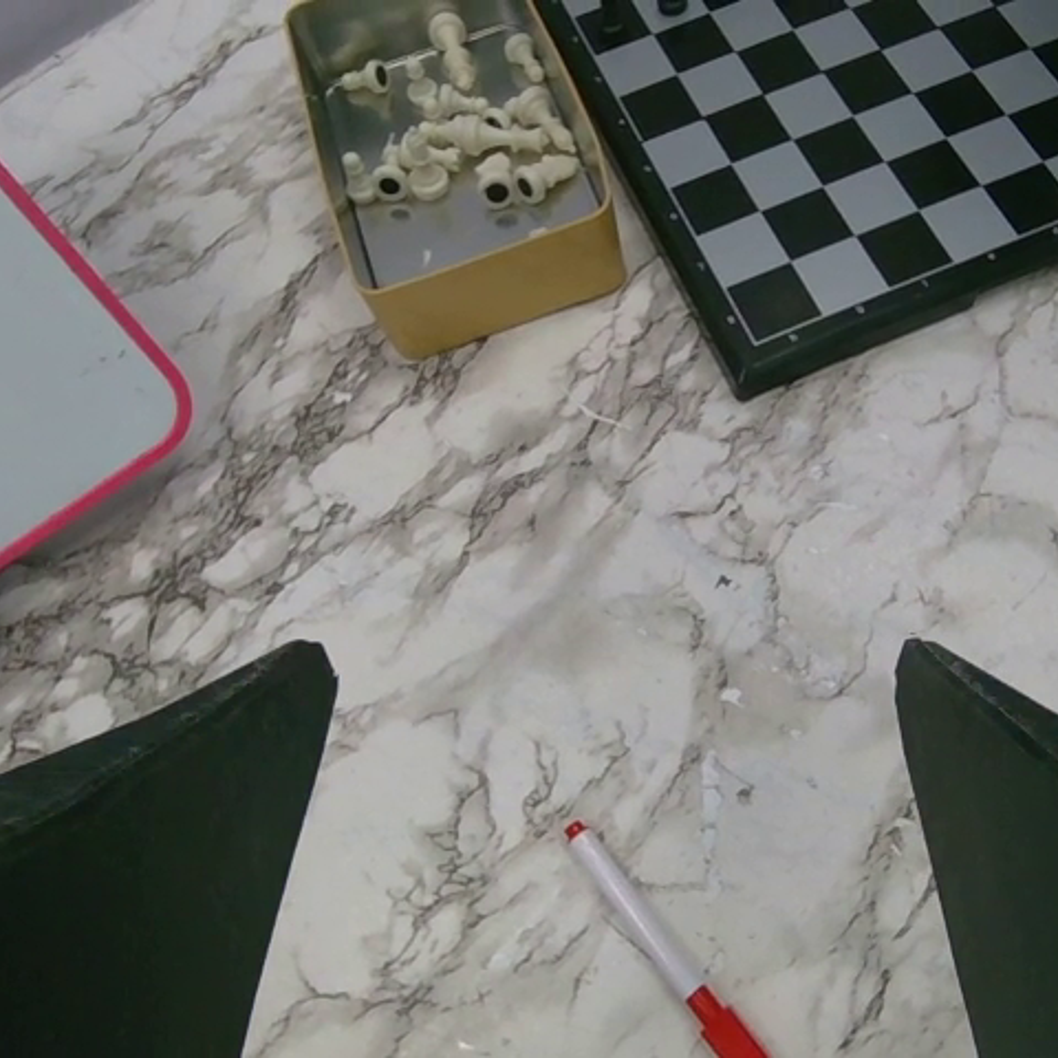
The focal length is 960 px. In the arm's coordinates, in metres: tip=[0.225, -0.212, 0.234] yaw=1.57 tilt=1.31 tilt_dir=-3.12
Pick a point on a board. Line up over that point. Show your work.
Board: pixel (884, 153)
Going straight down, the gripper lands at: (690, 848)
Gap right in the image ≈ 0.099 m
Gap up in the image ≈ 0.301 m
Image right, in the arm's axes = (cos(yaw), sin(yaw)) = (cos(1.57), sin(1.57)) = (0.001, 1.000)
Image up, in the arm's axes = (-sin(yaw), cos(yaw)) = (-1.000, 0.001)
Move = gap right × image right + gap up × image up = 0.099 × (0.001, 1.000) + 0.301 × (-1.000, 0.001) = (-0.301, 0.099) m
New position = tip + move = (0.225, -0.212) + (-0.301, 0.099) = (-0.076, -0.113) m
Distance to move = √((-0.301)² + 0.099²) = 0.317 m
Lined up already (within 0.02 m)? 0.317 ≥ 0.02, so no
